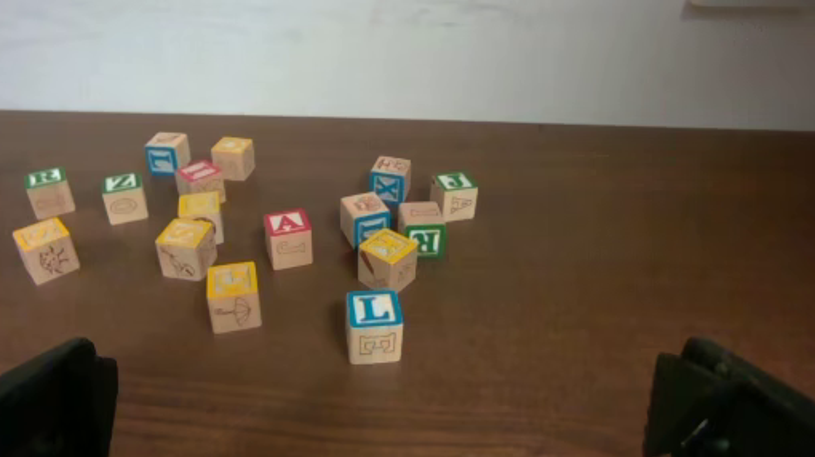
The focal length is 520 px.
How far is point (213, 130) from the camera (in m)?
0.596
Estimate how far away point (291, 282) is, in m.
0.369
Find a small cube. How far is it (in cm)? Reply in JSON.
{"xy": [45, 245], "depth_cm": 35.6}
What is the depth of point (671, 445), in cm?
8.5
